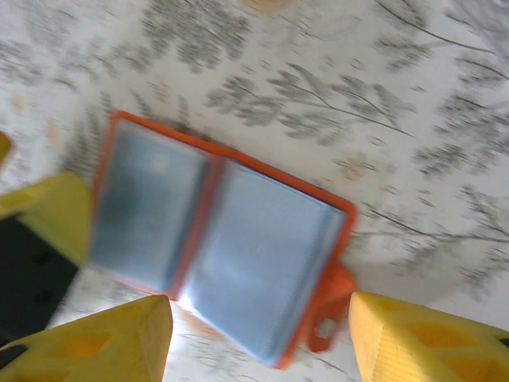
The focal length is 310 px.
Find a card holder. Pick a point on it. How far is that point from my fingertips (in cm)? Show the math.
Where the fingertips would meet: at (260, 309), depth: about 9.3 cm
Card holder: at (200, 224), depth: about 18.0 cm
Ahead = object depth - fingertip depth = 18.0 - 9.3 = 8.7 cm
Right of the fingertips: about -3.4 cm
Down from the fingertips: about -1.6 cm
Total distance = sqrt(ahead^2 + right^2 + down^2) = sqrt(8.7^2 + (-3.4)^2 + (-1.6)^2) = 9.5 cm
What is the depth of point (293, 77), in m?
0.158
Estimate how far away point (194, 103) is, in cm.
18.8
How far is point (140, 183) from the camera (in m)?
0.174
